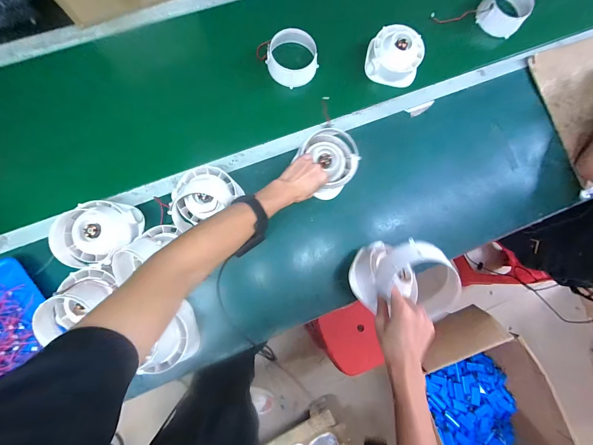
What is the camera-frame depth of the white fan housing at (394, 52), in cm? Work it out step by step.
Edges: (394, 24), (394, 87)
Physical span across the view ≈ 16.3 cm
Span in the image = 87 − 24 = 63 px
Focal length ≈ 250 px
Depth = focal length × physical span ÷ span in the image = 250 × 16.3 ÷ 63 = 64.7 cm
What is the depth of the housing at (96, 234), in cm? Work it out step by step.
Edges: (53, 254), (136, 207)
Physical span across the view ≈ 20.6 cm
Span in the image = √((136 − 53)² + (254 − 207)²) = 95 px
Depth = focal length × physical span ÷ span in the image = 250 × 20.6 ÷ 95 = 54.2 cm
